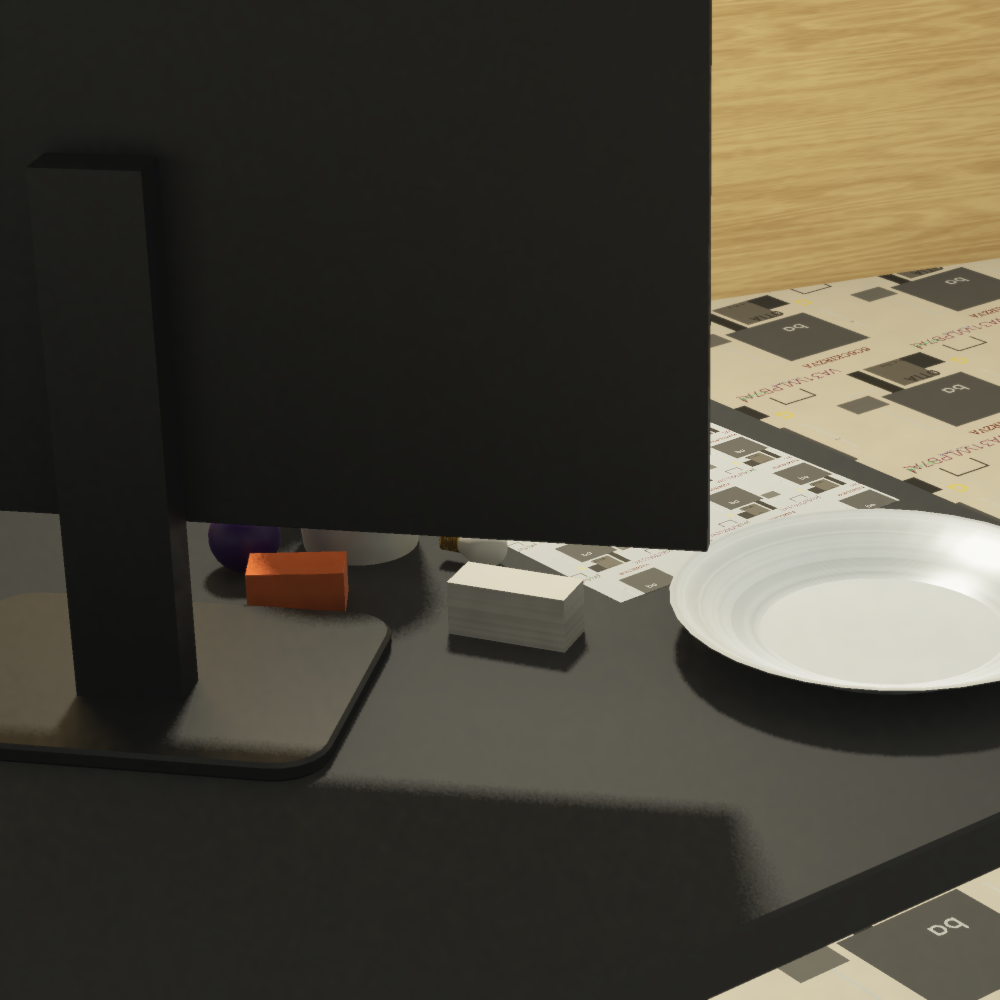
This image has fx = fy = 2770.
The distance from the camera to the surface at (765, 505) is 1.59 m.
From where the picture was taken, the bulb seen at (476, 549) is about 1.51 m away.
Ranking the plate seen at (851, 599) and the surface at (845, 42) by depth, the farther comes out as the surface at (845, 42).
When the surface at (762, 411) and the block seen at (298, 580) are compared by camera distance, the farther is the surface at (762, 411).
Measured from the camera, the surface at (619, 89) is 1.22 m away.
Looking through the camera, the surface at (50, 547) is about 1.56 m away.
